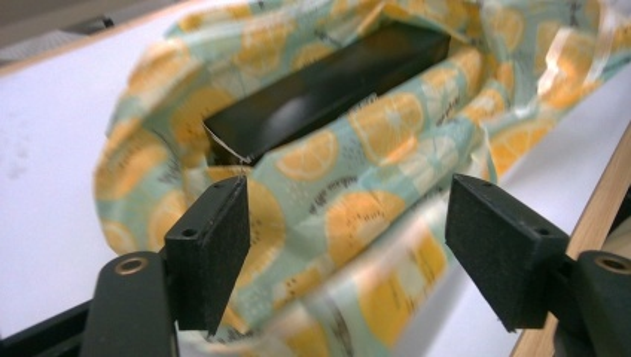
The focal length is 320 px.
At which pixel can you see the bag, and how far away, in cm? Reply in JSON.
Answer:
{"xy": [357, 194], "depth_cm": 16.7}

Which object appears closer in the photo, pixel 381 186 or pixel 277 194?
pixel 277 194

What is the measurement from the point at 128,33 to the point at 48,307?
349mm

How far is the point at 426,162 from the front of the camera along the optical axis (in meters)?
0.18

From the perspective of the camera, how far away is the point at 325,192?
0.16 m

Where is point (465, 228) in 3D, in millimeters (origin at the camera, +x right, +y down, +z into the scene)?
(43, 14, 93)

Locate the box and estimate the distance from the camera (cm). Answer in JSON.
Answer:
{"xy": [328, 82], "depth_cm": 20.7}

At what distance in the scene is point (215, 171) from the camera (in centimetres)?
17.1

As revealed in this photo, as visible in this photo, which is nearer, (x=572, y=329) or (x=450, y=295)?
(x=572, y=329)

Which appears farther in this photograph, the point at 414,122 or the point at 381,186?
the point at 414,122

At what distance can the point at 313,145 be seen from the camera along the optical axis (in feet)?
0.54

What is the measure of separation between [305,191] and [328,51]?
147 mm

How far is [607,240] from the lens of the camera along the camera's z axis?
0.18 meters

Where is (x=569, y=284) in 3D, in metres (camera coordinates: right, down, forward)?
(0.051, 0.021, 0.064)

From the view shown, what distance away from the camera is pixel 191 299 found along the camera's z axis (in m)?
0.07

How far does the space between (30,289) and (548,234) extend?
24.5 centimetres

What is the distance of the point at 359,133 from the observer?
0.17 meters

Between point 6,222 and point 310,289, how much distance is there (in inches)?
8.42

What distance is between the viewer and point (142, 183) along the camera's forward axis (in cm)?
15.6
